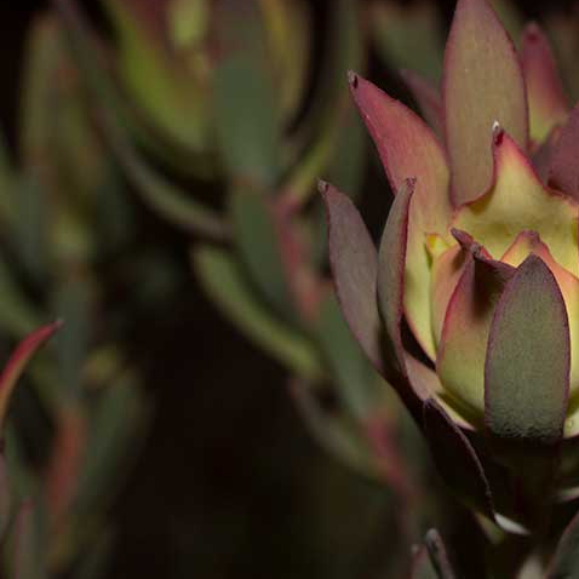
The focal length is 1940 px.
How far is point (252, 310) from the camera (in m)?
0.420
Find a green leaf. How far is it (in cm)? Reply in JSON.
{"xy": [127, 129], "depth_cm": 41.7}
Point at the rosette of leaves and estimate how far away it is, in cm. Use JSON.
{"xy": [525, 284], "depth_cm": 26.9}
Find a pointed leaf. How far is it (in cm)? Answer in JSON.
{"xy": [428, 199], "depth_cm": 29.2}
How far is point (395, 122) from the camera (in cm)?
28.5
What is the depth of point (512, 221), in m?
0.288
